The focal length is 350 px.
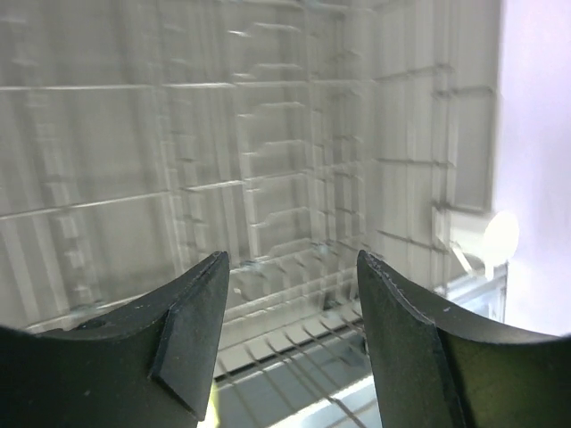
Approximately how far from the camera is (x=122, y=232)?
1.279 ft

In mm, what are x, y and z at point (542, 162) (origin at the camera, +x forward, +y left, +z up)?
(664, -485, 100)

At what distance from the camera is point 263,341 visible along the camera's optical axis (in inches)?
20.05

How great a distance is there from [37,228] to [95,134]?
11.3cm

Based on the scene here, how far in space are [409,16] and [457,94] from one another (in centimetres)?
16.1

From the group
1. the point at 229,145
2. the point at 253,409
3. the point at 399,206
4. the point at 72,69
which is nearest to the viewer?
the point at 72,69

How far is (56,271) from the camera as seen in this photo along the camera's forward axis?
366mm

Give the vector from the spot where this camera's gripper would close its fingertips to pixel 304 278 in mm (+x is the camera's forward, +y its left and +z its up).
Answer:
(369, -21, -76)

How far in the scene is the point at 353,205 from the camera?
536mm

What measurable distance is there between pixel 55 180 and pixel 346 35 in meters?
0.40

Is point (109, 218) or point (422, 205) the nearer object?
point (109, 218)

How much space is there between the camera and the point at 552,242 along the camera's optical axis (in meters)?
0.68

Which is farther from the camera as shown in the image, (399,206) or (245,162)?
(399,206)

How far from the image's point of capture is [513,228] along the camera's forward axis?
56.1 centimetres

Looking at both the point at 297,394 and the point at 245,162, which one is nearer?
the point at 245,162

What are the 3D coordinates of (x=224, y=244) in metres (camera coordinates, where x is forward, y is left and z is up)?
(0.449, 0.084, -0.039)

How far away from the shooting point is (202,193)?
42.2cm

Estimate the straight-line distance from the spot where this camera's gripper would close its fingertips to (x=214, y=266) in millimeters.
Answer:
38

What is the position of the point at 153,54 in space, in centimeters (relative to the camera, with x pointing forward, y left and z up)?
(36.9, 14.5, 17.0)

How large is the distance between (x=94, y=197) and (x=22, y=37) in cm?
15.8

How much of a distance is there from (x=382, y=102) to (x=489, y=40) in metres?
0.27

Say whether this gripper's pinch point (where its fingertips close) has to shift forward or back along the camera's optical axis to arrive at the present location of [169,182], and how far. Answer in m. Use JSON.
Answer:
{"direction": "forward", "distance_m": 0.253}

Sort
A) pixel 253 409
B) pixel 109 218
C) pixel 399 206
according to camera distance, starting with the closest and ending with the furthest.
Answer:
pixel 109 218 → pixel 253 409 → pixel 399 206

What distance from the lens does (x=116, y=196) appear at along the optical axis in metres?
0.38

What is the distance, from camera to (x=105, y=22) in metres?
0.34

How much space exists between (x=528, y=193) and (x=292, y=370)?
1.904 feet

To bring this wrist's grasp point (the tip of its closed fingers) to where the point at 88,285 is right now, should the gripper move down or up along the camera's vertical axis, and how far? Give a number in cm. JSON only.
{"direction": "down", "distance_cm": 6.0}
